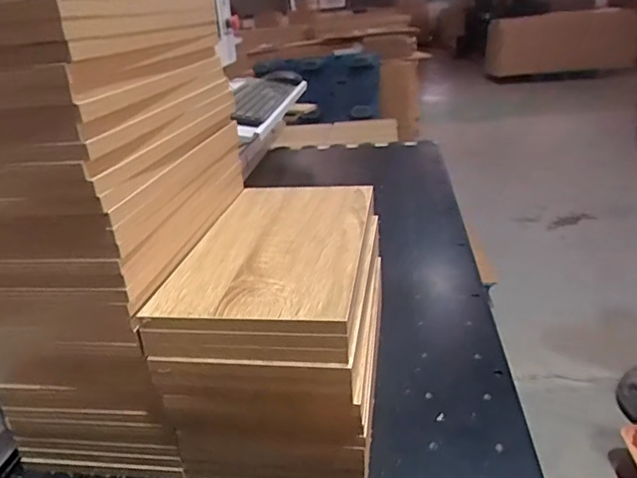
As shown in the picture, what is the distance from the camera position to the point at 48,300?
493 millimetres

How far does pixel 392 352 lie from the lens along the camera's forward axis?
752 millimetres

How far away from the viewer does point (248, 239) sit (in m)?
0.632

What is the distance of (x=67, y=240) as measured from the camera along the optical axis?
1.513ft

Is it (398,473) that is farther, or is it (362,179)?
(362,179)

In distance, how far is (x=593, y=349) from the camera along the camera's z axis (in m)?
2.052

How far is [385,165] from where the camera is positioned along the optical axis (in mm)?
1624

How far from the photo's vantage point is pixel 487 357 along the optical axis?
72.5 centimetres

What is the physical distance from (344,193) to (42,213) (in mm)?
404

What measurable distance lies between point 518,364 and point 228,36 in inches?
62.30

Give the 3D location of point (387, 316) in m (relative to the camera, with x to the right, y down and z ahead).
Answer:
(0.109, 0.124, 0.833)

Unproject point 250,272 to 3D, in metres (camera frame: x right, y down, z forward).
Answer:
(-0.071, 0.035, 0.546)

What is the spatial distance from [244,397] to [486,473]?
26.8cm

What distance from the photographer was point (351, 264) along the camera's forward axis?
540mm

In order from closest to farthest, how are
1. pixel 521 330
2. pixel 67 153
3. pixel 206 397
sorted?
1. pixel 67 153
2. pixel 206 397
3. pixel 521 330

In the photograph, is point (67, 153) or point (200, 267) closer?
point (67, 153)

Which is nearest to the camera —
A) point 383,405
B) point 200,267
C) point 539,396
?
point 200,267

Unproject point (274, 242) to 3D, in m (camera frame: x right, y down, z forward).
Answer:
(-0.051, 0.004, 0.614)

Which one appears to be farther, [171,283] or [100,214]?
[171,283]

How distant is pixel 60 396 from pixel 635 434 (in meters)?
1.631

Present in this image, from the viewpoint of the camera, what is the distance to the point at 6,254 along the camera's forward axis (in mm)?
479

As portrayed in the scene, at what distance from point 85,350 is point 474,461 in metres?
0.420

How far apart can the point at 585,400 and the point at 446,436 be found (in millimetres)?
1492
